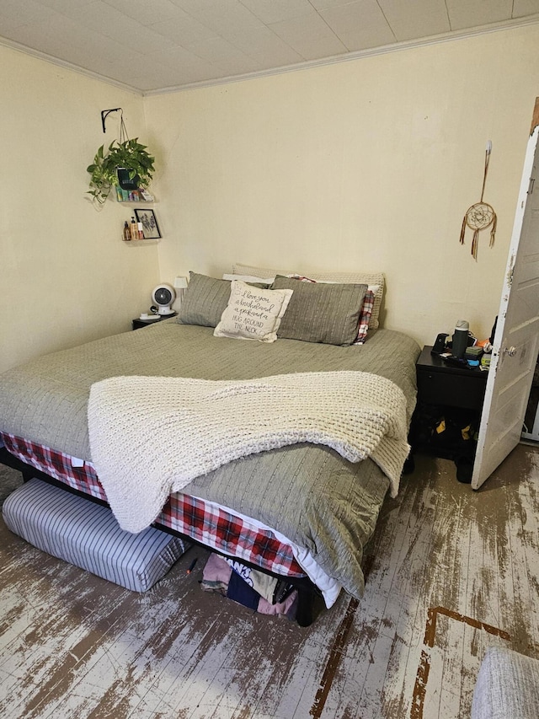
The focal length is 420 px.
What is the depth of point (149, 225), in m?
3.543
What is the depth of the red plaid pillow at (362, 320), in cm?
258.8
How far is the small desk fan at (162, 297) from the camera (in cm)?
357.6
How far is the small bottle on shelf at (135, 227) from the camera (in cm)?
336.5
